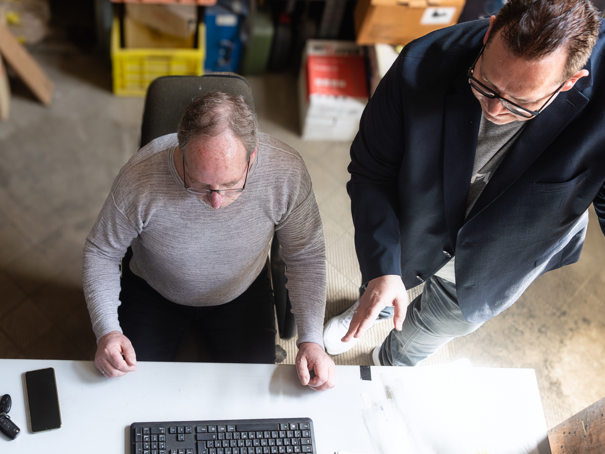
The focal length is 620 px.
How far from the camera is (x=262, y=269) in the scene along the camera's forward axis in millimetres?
1862

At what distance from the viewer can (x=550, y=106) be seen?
1.24 m

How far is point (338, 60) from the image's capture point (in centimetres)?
292

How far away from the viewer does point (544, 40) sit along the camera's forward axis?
1.05m

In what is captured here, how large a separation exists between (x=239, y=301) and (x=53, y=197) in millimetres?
1275

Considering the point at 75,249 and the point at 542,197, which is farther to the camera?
the point at 75,249

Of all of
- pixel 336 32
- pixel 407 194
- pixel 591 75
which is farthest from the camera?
pixel 336 32

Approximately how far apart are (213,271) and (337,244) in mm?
1102

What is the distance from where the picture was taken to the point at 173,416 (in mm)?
1391

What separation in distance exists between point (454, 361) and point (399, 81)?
42.3 inches

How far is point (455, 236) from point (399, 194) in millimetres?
170

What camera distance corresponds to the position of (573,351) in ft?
8.10

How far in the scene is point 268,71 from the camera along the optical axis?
324 centimetres

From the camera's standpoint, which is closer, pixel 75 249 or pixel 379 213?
pixel 379 213

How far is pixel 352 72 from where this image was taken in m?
2.89

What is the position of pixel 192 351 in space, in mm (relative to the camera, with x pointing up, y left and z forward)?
(-358, 314, 1800)

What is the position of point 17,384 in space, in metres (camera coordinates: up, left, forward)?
(-0.34, 0.62, 1.39)

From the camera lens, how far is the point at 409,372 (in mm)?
1520

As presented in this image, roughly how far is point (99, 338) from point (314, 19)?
2.13 meters

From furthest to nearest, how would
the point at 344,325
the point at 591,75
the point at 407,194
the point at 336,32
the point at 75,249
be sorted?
1. the point at 336,32
2. the point at 75,249
3. the point at 344,325
4. the point at 407,194
5. the point at 591,75

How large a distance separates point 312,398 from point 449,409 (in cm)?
34

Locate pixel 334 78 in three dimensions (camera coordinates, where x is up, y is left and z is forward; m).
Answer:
(0.68, -0.15, 2.86)

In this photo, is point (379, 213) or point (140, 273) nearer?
point (379, 213)
